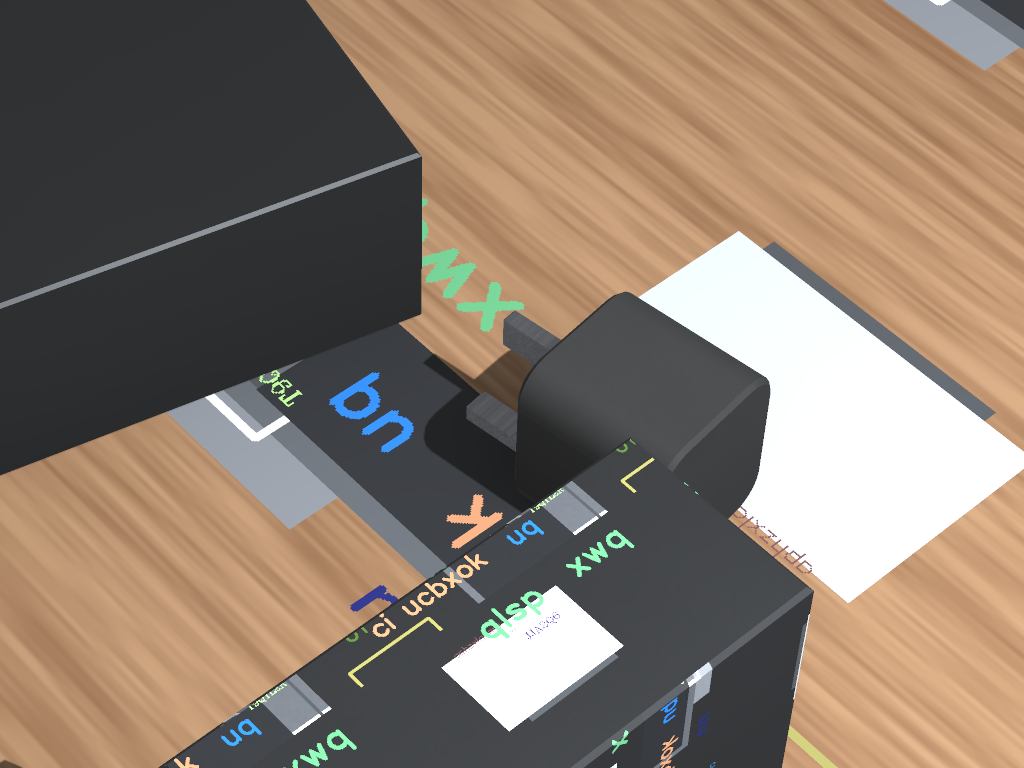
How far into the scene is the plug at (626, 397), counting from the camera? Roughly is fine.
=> 58 cm
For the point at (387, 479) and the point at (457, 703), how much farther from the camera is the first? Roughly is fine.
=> 25 cm
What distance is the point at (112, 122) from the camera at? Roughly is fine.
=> 61 cm
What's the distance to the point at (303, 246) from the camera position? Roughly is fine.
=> 61 cm
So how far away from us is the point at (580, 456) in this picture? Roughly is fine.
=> 58 cm
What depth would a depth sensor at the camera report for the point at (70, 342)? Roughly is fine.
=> 60 cm
